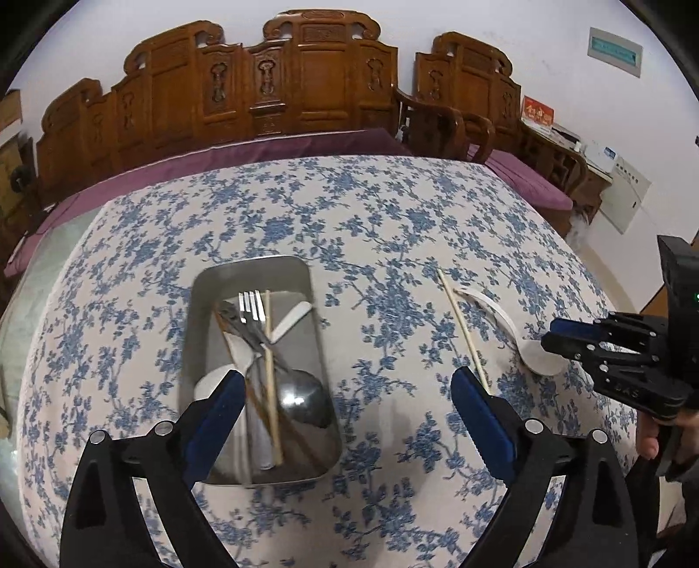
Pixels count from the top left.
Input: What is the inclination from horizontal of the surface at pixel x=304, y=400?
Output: 4 degrees
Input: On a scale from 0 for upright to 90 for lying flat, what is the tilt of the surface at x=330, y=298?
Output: 90 degrees
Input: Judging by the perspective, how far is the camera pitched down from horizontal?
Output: 48 degrees
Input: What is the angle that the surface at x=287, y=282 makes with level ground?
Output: 86 degrees
